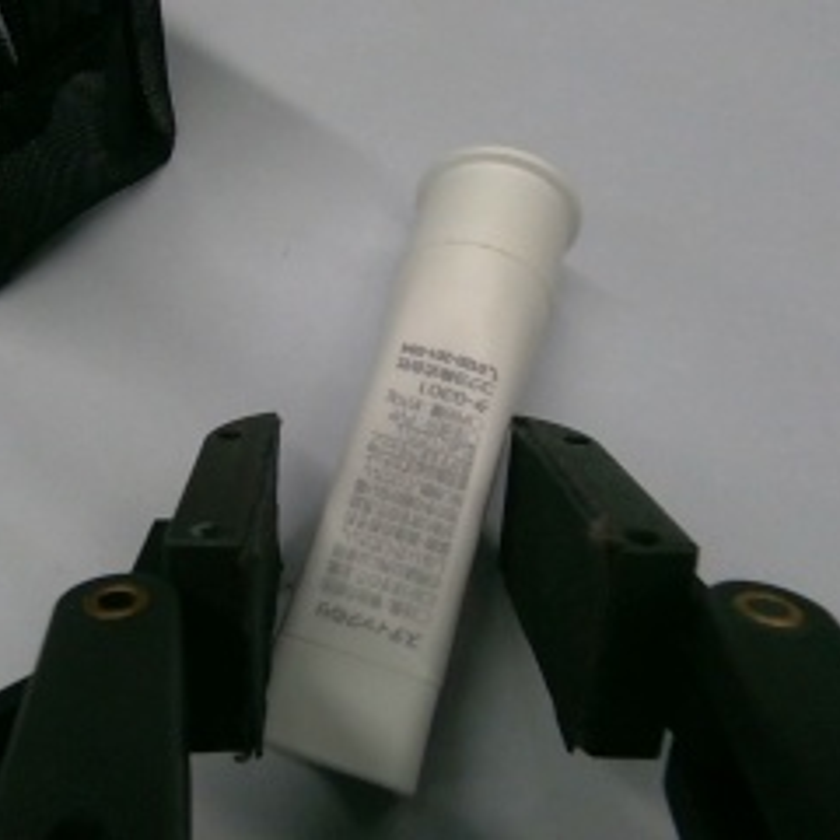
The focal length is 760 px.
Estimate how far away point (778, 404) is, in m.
0.122
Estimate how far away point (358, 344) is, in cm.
12.7
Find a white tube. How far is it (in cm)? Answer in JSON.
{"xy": [376, 600], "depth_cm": 7.7}
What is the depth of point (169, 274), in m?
0.134
